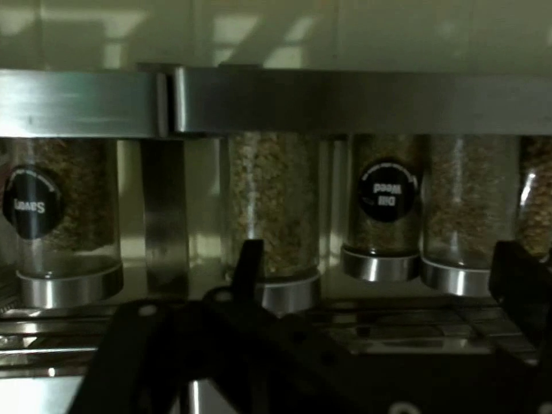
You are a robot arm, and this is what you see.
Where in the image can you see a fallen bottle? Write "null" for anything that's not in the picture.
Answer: null
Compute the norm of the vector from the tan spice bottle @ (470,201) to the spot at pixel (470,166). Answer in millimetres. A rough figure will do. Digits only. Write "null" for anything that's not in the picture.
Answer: 16
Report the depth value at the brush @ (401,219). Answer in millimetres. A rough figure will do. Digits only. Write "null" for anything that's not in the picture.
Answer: null
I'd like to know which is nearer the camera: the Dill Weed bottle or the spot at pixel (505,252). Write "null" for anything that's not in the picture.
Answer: spot at pixel (505,252)
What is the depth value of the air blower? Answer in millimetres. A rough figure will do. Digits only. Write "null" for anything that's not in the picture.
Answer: null
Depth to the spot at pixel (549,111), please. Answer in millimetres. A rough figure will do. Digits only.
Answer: 168
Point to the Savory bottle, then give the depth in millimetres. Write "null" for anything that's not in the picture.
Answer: (73,201), 181 mm
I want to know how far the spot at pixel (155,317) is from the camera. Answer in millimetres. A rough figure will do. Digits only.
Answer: 106
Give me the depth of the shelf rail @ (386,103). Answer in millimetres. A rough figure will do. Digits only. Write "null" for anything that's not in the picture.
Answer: 165
